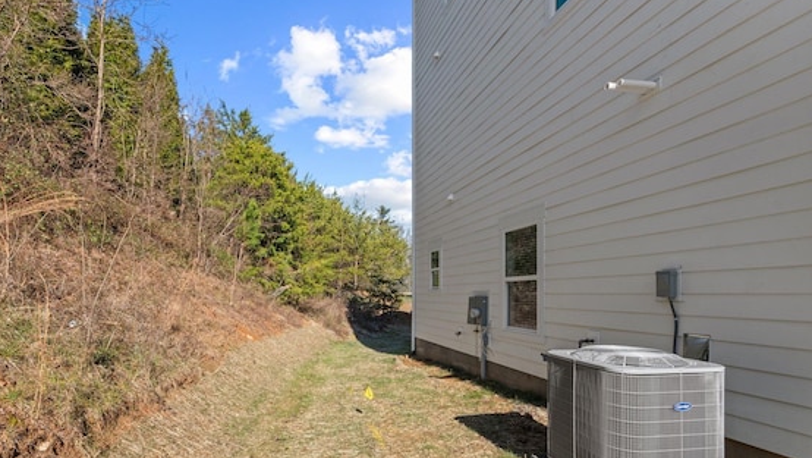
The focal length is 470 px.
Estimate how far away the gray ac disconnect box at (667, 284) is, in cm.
363.3
